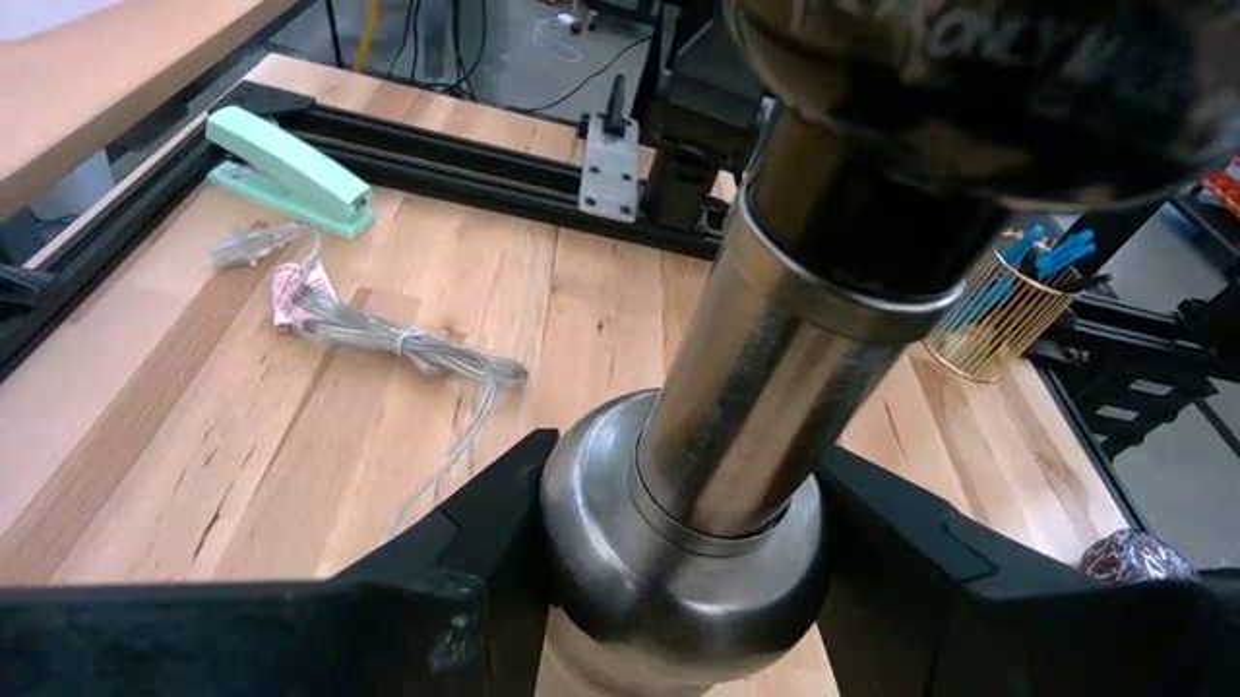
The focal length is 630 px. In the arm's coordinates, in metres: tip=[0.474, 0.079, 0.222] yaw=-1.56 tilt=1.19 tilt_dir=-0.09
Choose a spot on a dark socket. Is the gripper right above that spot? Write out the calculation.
Dark socket: at (930, 117)
Going straight down, the gripper lands: below the picture
Gap right in the picture ≈ -0.007 m
Gap up in the picture ≈ -0.027 m, ignoring height (the point only appears above the landing spot because of the viewpoint)
Picture right, in the arm's axes = (cos(yaw), sin(yaw)) = (cos(-1.56), sin(-1.56)) = (0.011, -1.000)
Picture up, in the arm's axes = (-sin(yaw), cos(yaw)) = (1.000, 0.011)
Move = gap right · picture right + gap up · picture up = -0.007 · (0.011, -1.000) + (-0.027) · (1.000, 0.011) = (-0.027, 0.007) m
Goal = tip + move = (0.474, 0.079) + (-0.027, 0.007) = (0.447, 0.086) m
Length of the move = √((-0.027)² + 0.007²) = 0.028 m
Lined up (within 0.02 m)? 0.028 ≥ 0.02, so no
